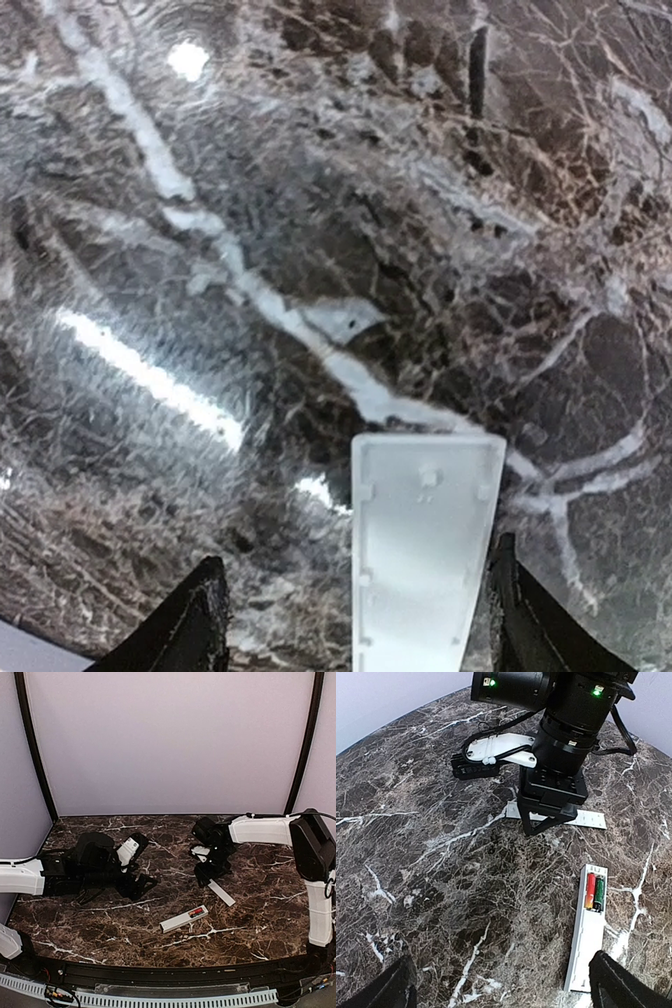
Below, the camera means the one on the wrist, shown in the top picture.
### Looking at the image, how far left or right of the fingertips is the cover @ (425, 546)?
right by 15 millimeters

### What vertical jog, in the end effector's frame, puts the fingertips in line with the cover @ (425, 546)?
up by 5 millimeters

